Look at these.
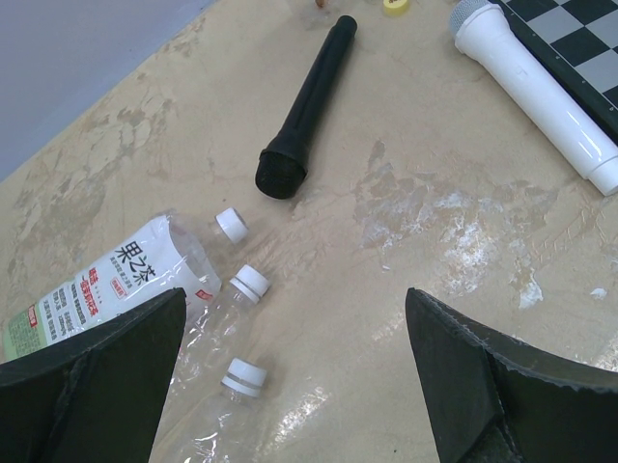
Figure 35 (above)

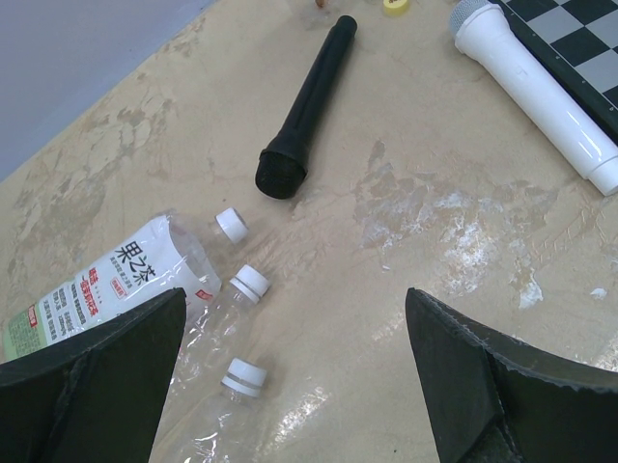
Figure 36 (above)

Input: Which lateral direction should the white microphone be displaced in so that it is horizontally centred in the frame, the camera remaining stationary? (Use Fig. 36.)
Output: left
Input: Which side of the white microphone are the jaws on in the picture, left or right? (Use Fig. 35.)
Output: left
